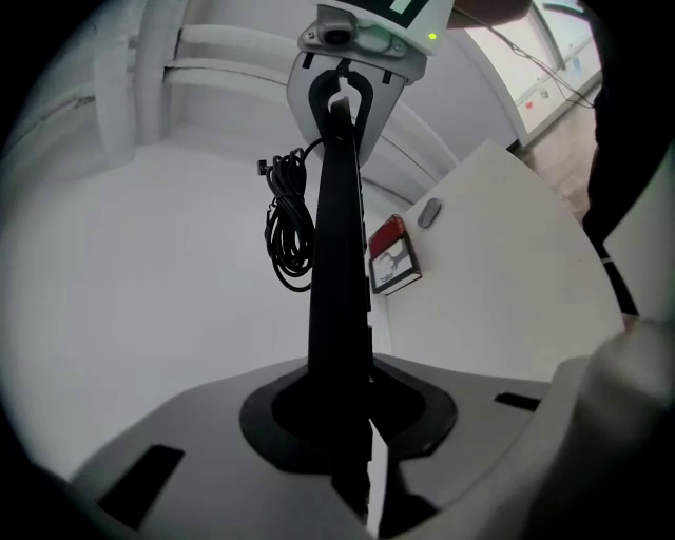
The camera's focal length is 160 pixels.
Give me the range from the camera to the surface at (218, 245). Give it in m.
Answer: 0.377 m
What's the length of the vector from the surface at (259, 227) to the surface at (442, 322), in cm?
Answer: 61.1 cm
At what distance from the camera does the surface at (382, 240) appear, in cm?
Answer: 58.9 cm
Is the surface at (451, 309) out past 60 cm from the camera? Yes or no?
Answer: no
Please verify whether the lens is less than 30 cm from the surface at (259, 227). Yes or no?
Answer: no
